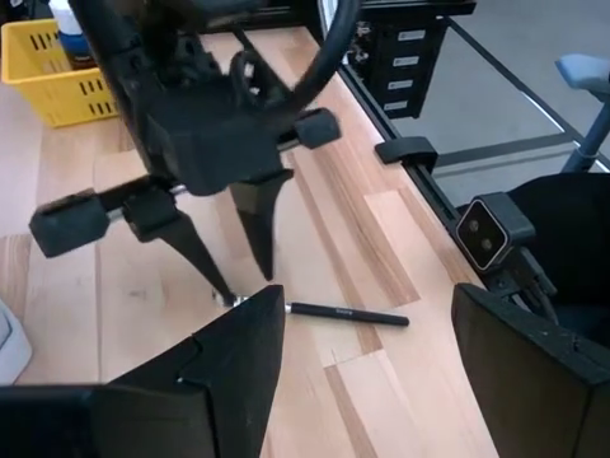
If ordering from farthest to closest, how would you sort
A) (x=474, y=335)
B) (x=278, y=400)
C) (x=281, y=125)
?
(x=278, y=400)
(x=281, y=125)
(x=474, y=335)

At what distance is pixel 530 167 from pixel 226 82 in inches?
73.00

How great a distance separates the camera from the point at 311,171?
39.0 cm

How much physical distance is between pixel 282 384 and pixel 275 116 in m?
0.168

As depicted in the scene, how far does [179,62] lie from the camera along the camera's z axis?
0.707 ft

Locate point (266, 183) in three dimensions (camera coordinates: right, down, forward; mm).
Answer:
(-23, -27, 252)

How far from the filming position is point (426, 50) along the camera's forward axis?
26.08 inches

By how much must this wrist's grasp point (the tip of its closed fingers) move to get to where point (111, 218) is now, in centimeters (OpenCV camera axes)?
(-12.0, -2.6, 11.5)

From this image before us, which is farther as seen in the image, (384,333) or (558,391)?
(384,333)

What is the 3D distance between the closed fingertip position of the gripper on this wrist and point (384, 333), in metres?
0.189

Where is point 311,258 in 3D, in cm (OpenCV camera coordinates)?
(0.6, 2.4, 32.5)

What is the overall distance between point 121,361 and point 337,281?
154 mm

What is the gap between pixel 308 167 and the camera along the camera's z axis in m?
0.394

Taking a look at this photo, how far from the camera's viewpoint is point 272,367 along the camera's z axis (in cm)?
9.0

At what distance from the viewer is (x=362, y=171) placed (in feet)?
1.289

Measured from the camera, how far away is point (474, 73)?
7.410ft

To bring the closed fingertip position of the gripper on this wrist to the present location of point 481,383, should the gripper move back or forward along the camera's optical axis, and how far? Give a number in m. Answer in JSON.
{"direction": "back", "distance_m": 0.020}

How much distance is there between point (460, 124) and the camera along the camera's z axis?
1926 mm

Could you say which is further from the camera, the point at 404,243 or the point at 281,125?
the point at 404,243

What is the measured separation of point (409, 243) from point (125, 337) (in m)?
0.222

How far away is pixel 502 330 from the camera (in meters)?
0.079

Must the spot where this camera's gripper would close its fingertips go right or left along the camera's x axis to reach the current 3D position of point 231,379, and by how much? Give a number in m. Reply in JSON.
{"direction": "left", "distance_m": 0.030}

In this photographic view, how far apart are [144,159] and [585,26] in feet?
11.802

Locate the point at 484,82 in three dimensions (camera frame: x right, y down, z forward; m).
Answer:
(0.995, -0.812, 2.200)

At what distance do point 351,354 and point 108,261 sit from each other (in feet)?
0.631

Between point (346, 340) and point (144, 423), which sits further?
point (346, 340)

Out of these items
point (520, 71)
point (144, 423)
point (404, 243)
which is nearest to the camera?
point (144, 423)
